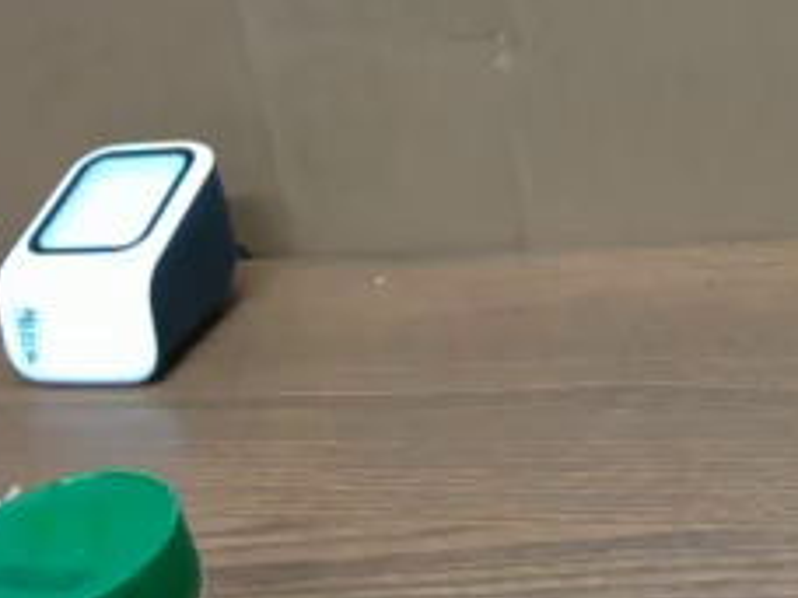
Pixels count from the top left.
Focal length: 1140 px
<question>Does the left side of the frame lie nearer to the white barcode scanner than the right side does?</question>
<answer>yes</answer>
<question>If you set aside whichever of the green-lidded jar and the white barcode scanner is farther from the camera, is the white barcode scanner what remains?</question>
<answer>no</answer>
<question>Within the frame, could more equal-width items be lined up side by side to the right of the green-lidded jar than to its left?</question>
<answer>yes</answer>
<question>If the camera's view of one object were obstructed by the other after lining them up, which would be doing the obstructing, the green-lidded jar or the white barcode scanner?</question>
<answer>the green-lidded jar</answer>
